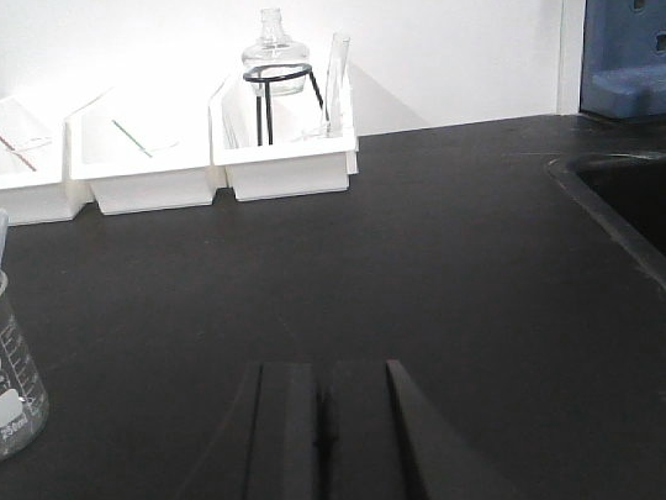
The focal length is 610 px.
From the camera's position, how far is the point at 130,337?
0.46 m

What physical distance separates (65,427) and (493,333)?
0.28m

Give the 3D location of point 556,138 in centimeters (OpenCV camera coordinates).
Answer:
(28.0, -13.9, 76.8)

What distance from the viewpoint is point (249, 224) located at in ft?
2.08

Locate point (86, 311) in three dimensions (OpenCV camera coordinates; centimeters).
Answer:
(-20.5, 5.1, 50.5)

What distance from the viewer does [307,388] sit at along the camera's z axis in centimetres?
10.2

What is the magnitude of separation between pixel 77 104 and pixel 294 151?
38.0cm

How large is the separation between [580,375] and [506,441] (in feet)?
0.24

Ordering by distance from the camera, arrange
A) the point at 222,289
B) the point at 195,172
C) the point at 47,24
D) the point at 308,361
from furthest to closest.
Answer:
the point at 47,24 → the point at 195,172 → the point at 222,289 → the point at 308,361

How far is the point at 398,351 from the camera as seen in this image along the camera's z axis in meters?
0.41

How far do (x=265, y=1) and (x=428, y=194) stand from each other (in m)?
0.35

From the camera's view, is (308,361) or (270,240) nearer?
(308,361)

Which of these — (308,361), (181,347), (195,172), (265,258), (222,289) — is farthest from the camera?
(195,172)

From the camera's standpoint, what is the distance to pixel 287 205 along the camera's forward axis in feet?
2.20

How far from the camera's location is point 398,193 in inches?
26.36

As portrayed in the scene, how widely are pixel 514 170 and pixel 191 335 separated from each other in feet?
1.37

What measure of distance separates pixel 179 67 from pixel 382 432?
2.682 feet

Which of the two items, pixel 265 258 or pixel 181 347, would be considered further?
pixel 265 258

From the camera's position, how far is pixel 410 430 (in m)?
0.09

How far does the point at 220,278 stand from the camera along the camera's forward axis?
0.53 metres

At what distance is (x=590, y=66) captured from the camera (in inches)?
32.08

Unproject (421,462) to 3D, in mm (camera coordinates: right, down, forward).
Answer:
(12, 28, 80)

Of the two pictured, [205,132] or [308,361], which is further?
[205,132]
